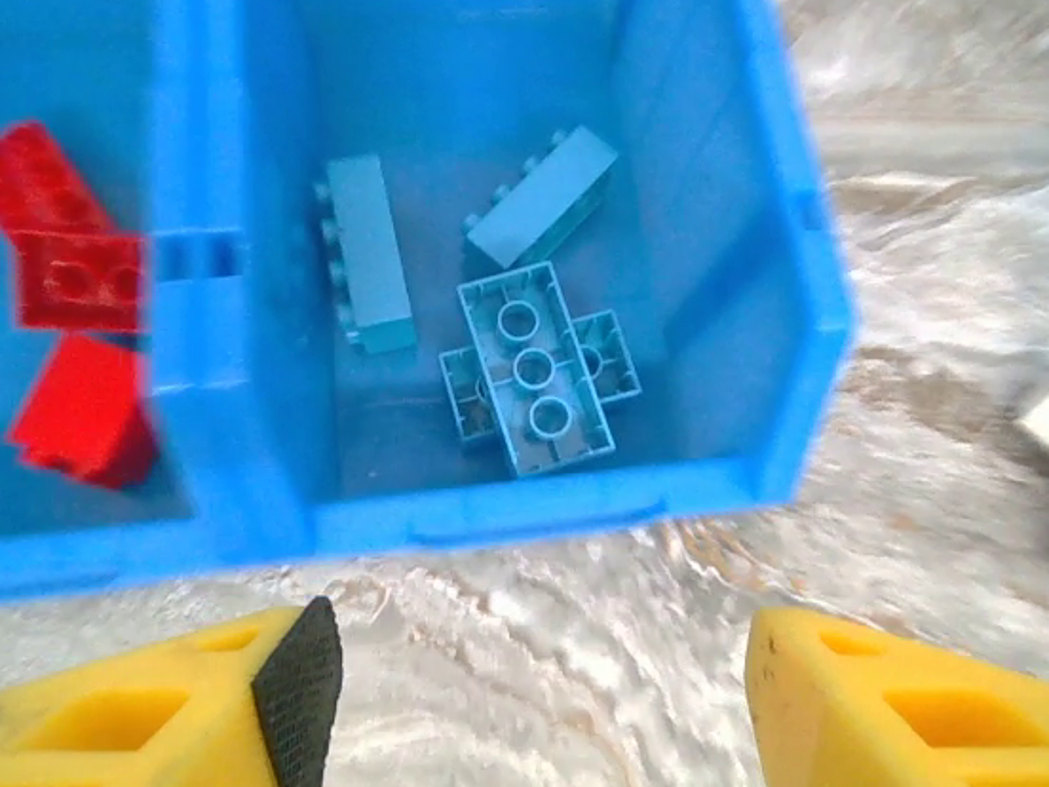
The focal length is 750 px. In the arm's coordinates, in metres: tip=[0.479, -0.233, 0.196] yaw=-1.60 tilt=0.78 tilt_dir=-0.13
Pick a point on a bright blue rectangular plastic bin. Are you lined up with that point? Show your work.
Bright blue rectangular plastic bin: at (477, 523)
Going straight down, the gripper lands at: (485, 633)
Offset right in the image ~ -0.005 m
Offset up in the image ~ 0.031 m
Image right, in the arm's axes = (cos(yaw), sin(yaw)) = (cos(-1.60), sin(-1.60)) = (-0.029, -1.000)
Image up, in the arm's axes = (-sin(yaw), cos(yaw)) = (1.000, -0.029)
Move = offset right * image right + offset up * image up = -0.005 * (-0.029, -1.000) + 0.031 * (1.000, -0.029) = (0.031, 0.004) m
New position = tip + move = (0.479, -0.233) + (0.031, 0.004) = (0.510, -0.229) m
Length of the move = sqrt(0.031**2 + 0.004**2) = 0.031 m
Lined up (within 0.02 m)? 0.031 >= 0.02, so no
